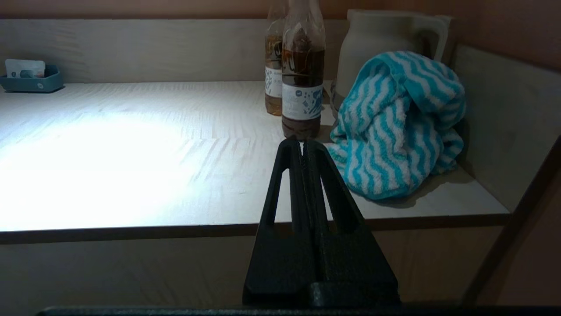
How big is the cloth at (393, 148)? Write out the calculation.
Real span ≈ 18.9 cm
Edges: (375, 199), (427, 58)
Apparent span = √((427 - 375)² + (199 - 58)²) = 150 px
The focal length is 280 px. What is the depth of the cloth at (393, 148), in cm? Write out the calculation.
Distance = focal length · real span / apparent span = 280 · 18.9 / 150 = 35.3 cm
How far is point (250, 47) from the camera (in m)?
0.704
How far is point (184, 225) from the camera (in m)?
0.310
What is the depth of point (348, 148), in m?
0.396
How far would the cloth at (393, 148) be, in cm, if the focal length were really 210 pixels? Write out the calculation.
Distance = focal length · real span / apparent span = 210 · 18.9 / 150 = 26.5 cm
